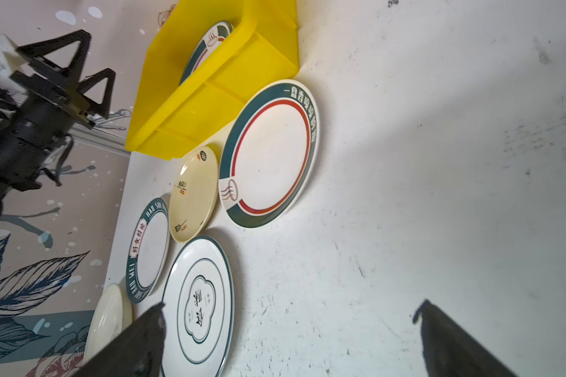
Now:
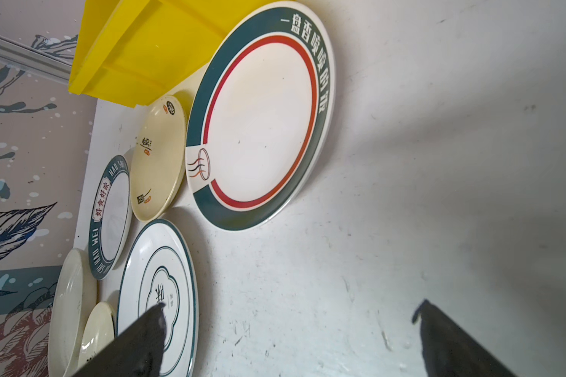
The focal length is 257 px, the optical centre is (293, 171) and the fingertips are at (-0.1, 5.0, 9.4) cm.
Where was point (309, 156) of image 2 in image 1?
[306, 170]
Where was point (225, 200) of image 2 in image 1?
[250, 211]
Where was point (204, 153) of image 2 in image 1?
[233, 182]
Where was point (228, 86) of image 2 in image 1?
[248, 135]
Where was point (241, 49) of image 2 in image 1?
[258, 110]
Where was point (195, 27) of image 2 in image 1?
[224, 98]
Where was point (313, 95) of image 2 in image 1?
[307, 132]
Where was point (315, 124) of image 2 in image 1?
[309, 150]
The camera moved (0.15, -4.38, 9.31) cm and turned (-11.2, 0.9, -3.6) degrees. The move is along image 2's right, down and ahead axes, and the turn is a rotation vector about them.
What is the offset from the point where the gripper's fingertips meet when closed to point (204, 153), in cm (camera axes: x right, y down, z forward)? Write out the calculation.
In image 1: (233, 182)
Lens distortion: small, but non-square pixels can throw off triangulation
Depth by eye ≈ 26.4 cm
Right of the camera ≈ -9.1 cm
Down from the camera ≈ -1.7 cm
From the fingertips = (right, down, depth) - fingertips = (-9.1, -1.7, 26.4) - (-0.1, 5.0, 9.4) = (-9.0, -6.7, 17.0) cm
Between the fingers? no
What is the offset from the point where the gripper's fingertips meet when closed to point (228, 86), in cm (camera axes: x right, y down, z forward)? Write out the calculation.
In image 1: (248, 135)
Lens distortion: small
With the camera's turn undone = (248, 135) rotated by (11.2, -0.9, 3.6) degrees = (246, 78)
Shift in x = 246 - 228 = 18 px
Pixels from centre = 246 - 293 = -47 px
Depth = (focal length * move right - pixels from centre * move ahead) / shift = (257 * 0.15 - (-47) * 9.31) / 18 = (38.55 - (-437.57)) / 18 = 476.12 / 18 = 26.5 cm
Right of the camera ≈ -6.7 cm
Down from the camera ≈ -8.2 cm
From the fingertips = (right, down, depth) - fingertips = (-6.7, -8.2, 26.5) - (-0.1, 5.0, 9.4) = (-6.6, -13.2, 17.1) cm
Between the fingers? no
